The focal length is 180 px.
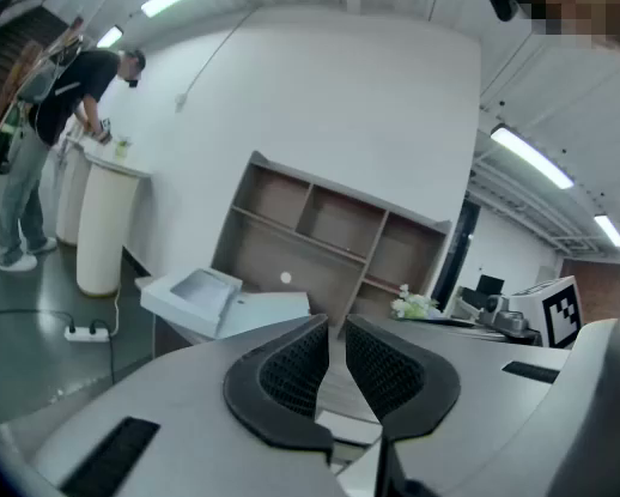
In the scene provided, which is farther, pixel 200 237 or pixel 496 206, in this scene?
pixel 496 206

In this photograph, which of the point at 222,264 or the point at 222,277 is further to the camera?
the point at 222,264

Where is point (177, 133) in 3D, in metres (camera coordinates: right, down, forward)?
(-0.936, -0.752, 0.965)

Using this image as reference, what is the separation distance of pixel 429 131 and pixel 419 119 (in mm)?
80

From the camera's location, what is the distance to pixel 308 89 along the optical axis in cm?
76.1

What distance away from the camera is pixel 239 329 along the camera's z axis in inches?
21.74

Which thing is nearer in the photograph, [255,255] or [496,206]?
[255,255]

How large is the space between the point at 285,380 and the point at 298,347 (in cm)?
1.6

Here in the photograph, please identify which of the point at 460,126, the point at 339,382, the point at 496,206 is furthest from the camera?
the point at 496,206

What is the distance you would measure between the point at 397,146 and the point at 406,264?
54.6 cm

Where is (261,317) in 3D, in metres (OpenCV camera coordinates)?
(-0.178, 0.254, 0.645)

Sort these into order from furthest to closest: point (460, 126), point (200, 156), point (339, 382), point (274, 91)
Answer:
point (200, 156)
point (274, 91)
point (460, 126)
point (339, 382)

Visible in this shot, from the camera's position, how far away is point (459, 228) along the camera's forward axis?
2.741 m

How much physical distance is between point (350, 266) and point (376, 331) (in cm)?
70.0

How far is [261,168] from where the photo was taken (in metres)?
0.756

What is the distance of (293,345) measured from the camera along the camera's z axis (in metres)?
0.079

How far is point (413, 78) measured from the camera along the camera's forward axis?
62.9 centimetres

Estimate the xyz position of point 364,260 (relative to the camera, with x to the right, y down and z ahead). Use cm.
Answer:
(19.8, 4.6, 64.2)

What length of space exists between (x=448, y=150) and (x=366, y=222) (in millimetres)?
553

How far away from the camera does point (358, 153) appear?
73.9cm

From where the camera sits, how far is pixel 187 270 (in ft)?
2.077

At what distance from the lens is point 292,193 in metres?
0.815

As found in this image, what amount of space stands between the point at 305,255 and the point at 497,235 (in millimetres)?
4164
